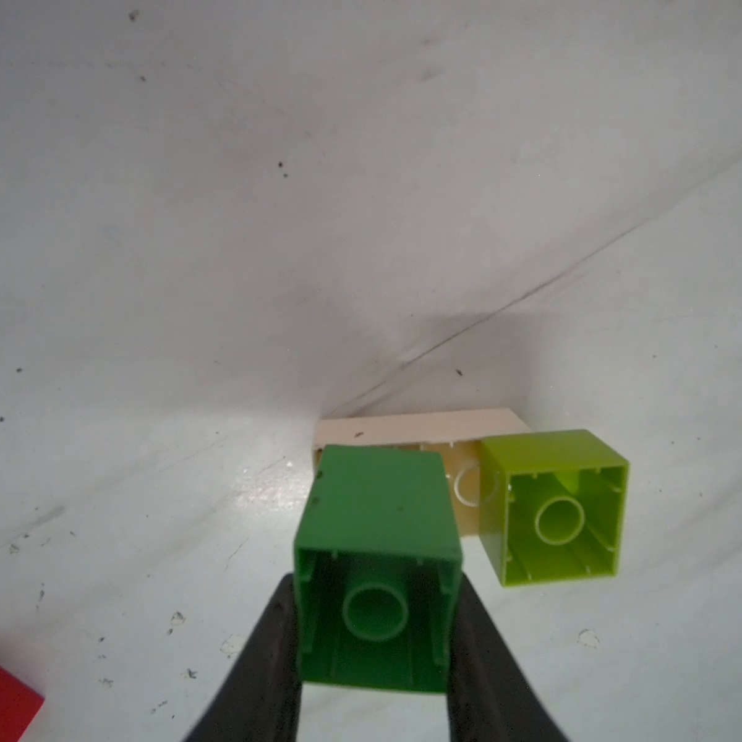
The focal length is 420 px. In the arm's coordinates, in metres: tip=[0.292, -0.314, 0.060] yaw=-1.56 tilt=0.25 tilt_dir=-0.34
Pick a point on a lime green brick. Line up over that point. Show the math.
Lime green brick: pixel (552, 477)
Spot straight below the gripper: (376, 597)
Gap right in the picture ≈ 0.047 m
Gap up in the picture ≈ 0.019 m
Picture right, in the arm's axes = (cos(yaw), sin(yaw)) = (cos(-1.56), sin(-1.56)) = (0.011, -1.000)
Picture up, in the arm's axes = (-sin(yaw), cos(yaw)) = (1.000, 0.011)
Move = gap right · picture right + gap up · picture up = 0.047 · (0.011, -1.000) + 0.019 · (1.000, 0.011) = (0.020, -0.047) m
Goal = tip + move = (0.292, -0.314) + (0.020, -0.047) = (0.312, -0.361) m
Length of the move = √(0.020² + (-0.047)²) = 0.051 m
Lined up before the move (within 0.02 m)? 0.051 ≥ 0.02, so no
